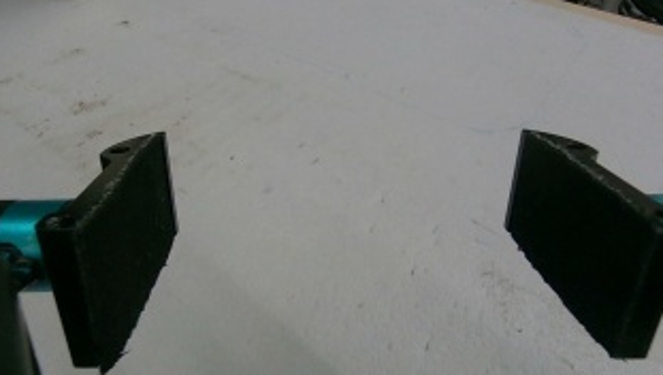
Relative to the camera, pixel (248,273) sits at a depth of 19.2 cm.
Pixel (231,226) is at a depth of 20.9 cm.
Of the two, pixel (337,160) and pixel (160,186), the one nearest the camera is pixel (160,186).
From the viewpoint of this photo, pixel (493,235) is 21.3 cm away.
